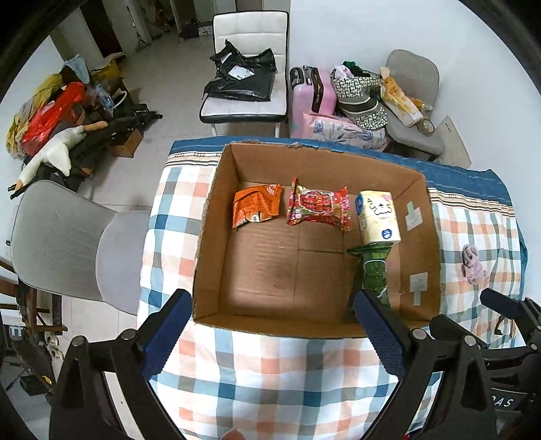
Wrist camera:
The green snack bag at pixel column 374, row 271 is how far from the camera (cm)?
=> 28.8 cm
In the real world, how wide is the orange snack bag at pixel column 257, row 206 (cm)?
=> 5.7 cm
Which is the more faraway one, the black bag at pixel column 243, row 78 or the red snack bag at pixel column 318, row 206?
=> the black bag
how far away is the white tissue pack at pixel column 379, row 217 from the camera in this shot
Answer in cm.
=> 31.7 cm
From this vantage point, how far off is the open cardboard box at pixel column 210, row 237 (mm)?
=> 269 mm
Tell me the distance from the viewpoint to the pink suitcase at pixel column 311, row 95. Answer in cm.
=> 86.7 cm
